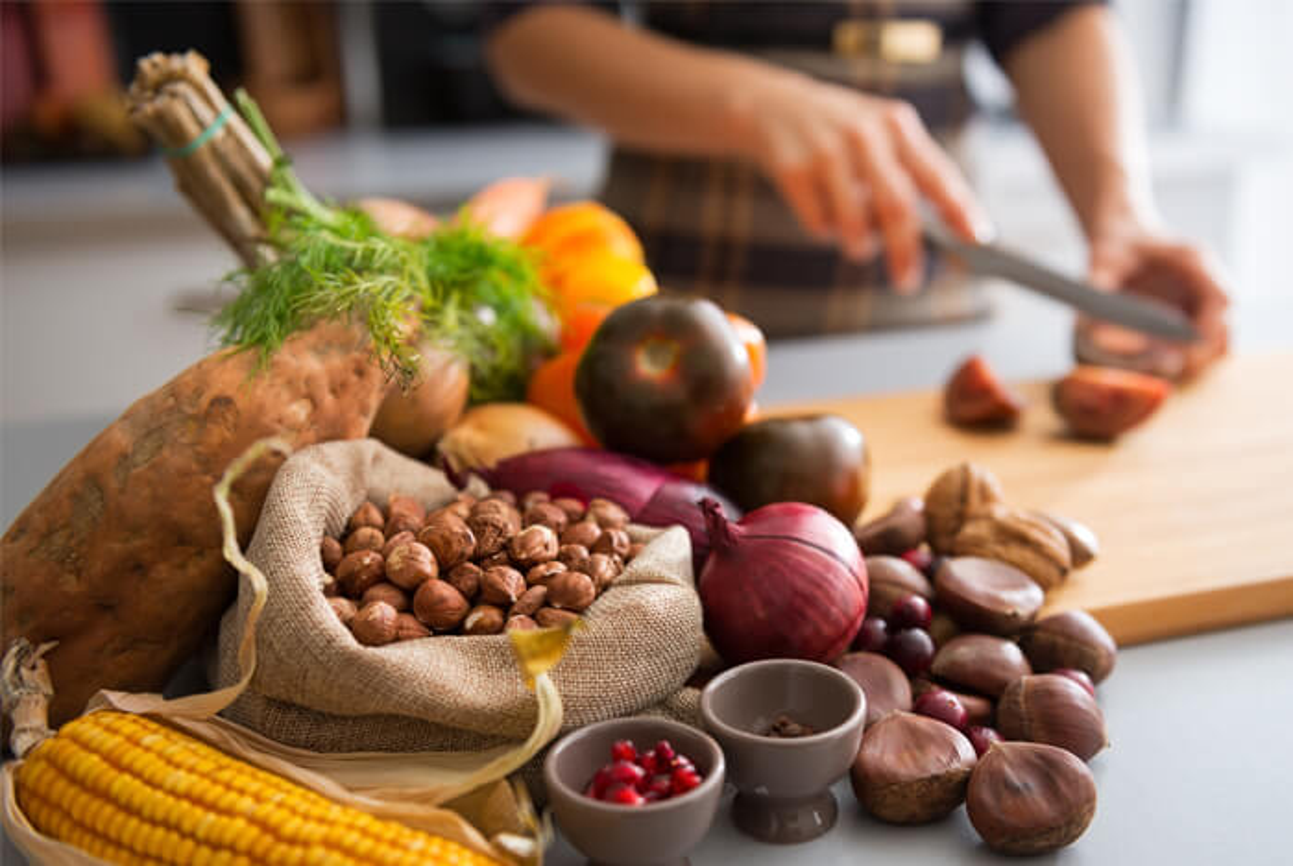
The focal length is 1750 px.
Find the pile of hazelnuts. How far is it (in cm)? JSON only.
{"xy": [471, 565], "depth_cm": 58.1}
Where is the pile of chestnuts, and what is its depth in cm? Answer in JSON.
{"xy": [976, 691], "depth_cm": 59.8}
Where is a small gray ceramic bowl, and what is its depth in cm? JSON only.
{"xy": [785, 761], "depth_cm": 52.7}
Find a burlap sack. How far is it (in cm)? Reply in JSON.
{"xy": [435, 669], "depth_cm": 54.7}
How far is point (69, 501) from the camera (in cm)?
58.4
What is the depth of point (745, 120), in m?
0.945
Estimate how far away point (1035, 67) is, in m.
1.149
